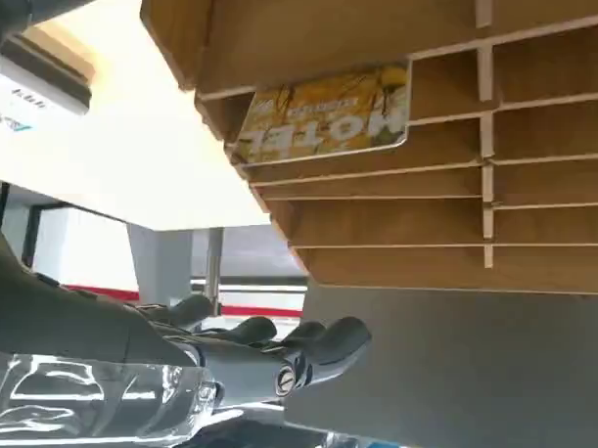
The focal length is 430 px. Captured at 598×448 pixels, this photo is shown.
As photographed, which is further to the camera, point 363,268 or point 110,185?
point 110,185

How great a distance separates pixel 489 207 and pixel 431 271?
59mm

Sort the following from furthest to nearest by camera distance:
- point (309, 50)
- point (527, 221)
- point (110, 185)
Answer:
point (110, 185)
point (527, 221)
point (309, 50)

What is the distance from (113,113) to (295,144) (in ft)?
0.902

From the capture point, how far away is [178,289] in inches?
62.79

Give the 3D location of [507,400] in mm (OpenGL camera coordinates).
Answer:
(137, -117, -288)

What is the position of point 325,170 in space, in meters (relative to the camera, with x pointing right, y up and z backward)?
(0.011, 0.023, -0.182)

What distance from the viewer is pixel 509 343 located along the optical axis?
30.5cm

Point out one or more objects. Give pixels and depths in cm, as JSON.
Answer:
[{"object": "card", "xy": [327, 112], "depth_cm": 13.0}]

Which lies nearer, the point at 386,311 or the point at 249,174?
the point at 249,174

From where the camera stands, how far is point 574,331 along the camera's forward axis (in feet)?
0.963

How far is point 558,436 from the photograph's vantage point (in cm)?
26.8

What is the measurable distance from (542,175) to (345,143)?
103mm

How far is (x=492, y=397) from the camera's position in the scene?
0.958 feet

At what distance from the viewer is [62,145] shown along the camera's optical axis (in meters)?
0.408

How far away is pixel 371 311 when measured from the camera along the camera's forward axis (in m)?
0.358

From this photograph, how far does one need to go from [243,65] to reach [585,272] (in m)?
0.181

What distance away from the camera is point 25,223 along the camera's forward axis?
3.700 m
